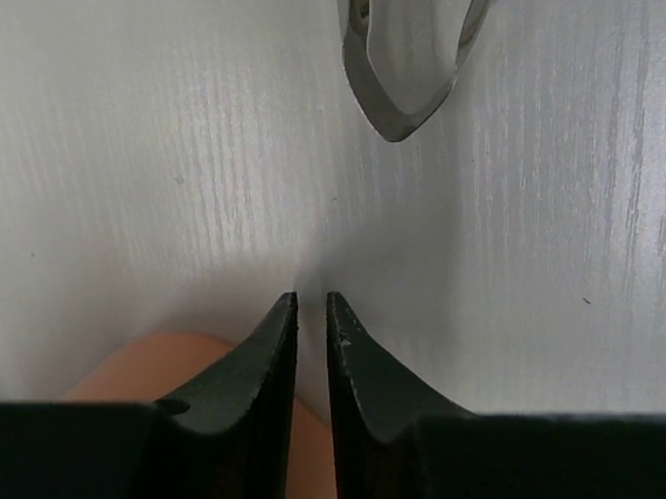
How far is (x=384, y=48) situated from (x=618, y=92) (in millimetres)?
50

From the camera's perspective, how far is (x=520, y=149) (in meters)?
0.121

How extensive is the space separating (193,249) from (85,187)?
1.53 inches

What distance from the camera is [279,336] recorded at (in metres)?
0.109

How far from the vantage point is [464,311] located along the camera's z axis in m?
0.140

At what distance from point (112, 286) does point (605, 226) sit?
143 millimetres

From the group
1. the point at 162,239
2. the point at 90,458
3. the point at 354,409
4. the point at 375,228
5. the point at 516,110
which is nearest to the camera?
the point at 90,458

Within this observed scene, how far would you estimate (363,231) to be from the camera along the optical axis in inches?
5.50

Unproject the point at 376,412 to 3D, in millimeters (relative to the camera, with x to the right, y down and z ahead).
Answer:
(6, 22, 73)

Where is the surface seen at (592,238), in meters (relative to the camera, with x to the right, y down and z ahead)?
(0.060, -0.003, 0.124)

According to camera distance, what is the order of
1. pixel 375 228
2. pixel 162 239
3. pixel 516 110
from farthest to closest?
pixel 162 239, pixel 375 228, pixel 516 110

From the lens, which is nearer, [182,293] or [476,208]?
[476,208]

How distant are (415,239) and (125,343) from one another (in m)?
0.107

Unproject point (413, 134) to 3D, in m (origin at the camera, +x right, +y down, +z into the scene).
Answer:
(0.019, -0.027, 0.126)

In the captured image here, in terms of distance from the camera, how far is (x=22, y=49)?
0.147 meters

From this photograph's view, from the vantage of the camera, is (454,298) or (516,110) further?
(454,298)

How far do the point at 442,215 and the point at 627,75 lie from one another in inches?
1.93

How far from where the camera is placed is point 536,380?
142mm

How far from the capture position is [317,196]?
5.48 inches

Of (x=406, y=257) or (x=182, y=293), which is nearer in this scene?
(x=406, y=257)

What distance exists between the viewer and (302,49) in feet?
0.411

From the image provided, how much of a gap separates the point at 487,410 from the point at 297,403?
2.22 inches

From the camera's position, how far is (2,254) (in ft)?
0.595
